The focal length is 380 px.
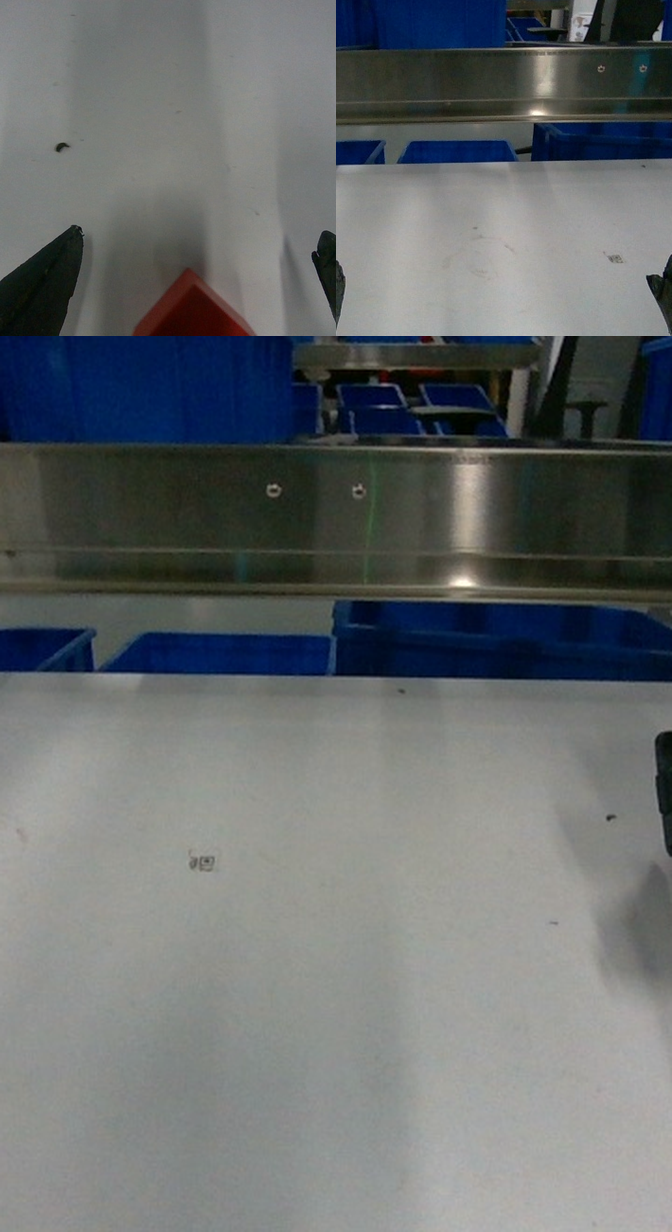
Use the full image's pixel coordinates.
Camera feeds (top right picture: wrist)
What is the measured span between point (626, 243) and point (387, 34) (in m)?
0.774

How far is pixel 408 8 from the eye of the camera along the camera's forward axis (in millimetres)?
926

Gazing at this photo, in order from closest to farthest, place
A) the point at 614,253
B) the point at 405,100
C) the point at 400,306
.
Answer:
the point at 400,306 < the point at 614,253 < the point at 405,100

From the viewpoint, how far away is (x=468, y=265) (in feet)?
1.299

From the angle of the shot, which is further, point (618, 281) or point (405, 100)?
point (405, 100)

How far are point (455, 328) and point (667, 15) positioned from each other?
4.163 feet

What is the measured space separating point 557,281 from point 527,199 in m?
0.152

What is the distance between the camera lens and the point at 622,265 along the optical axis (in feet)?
1.341

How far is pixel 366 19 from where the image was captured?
0.986 metres

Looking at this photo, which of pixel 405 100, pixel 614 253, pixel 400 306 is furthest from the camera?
pixel 405 100

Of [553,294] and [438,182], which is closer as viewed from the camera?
[553,294]

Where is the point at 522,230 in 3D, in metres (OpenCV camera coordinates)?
(0.022, 0.074, 0.454)

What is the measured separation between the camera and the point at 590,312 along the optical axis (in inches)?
13.72

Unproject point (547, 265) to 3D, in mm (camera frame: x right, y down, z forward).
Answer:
(45, 103, 402)

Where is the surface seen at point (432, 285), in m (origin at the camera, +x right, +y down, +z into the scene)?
(-0.070, 0.116, 0.368)

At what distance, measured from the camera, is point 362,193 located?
514mm

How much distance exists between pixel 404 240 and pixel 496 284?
0.123 m

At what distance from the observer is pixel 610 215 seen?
1.616 feet

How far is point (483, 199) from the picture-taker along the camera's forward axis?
51.1 cm

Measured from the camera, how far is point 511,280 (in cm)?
37.9

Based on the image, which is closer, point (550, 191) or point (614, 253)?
point (614, 253)

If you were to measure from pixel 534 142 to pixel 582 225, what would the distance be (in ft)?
2.146

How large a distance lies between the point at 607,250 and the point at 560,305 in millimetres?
104
